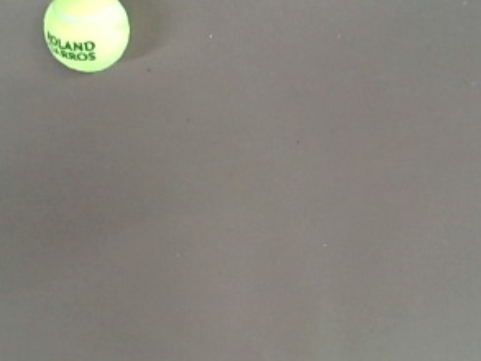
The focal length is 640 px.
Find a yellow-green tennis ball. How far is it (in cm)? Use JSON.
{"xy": [87, 23], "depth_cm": 47.6}
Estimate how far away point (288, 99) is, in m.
0.57
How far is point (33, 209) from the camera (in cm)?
61.6
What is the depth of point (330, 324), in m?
0.67
